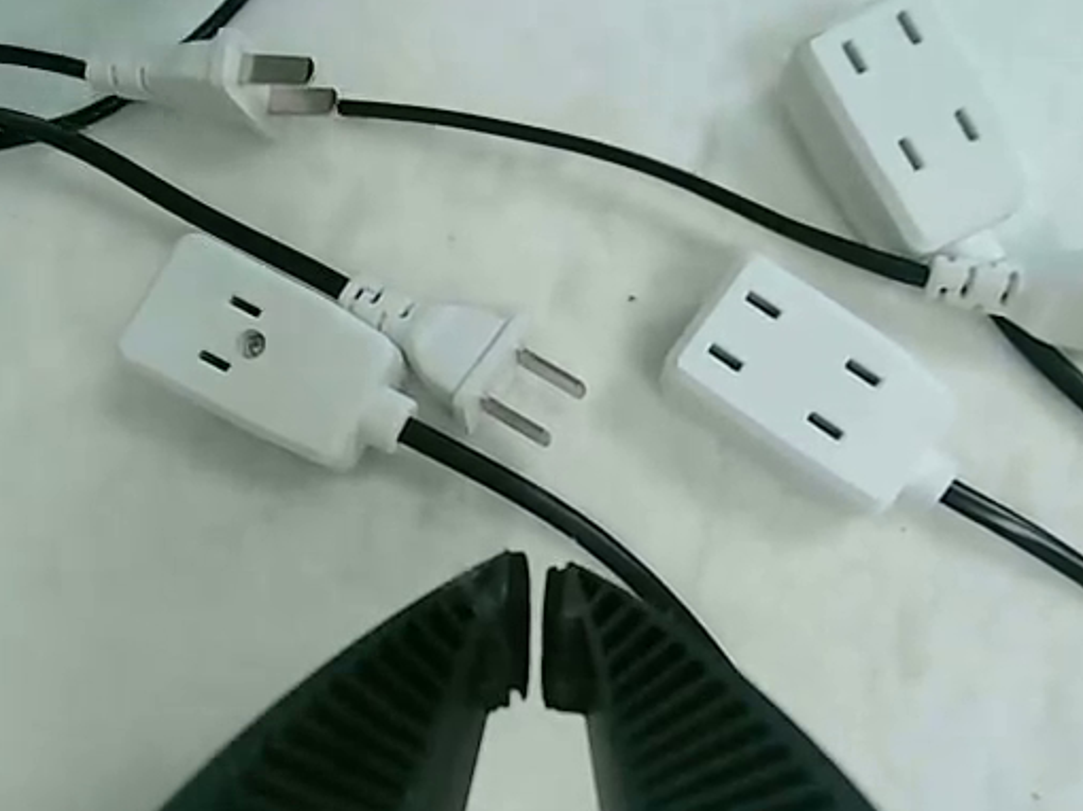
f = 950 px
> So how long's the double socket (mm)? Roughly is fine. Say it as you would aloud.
Fifty-seven millimetres
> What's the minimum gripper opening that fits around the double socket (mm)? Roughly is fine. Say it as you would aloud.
Thirty millimetres
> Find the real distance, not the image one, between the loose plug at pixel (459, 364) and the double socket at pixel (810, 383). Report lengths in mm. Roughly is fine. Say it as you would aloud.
Sixty-nine millimetres
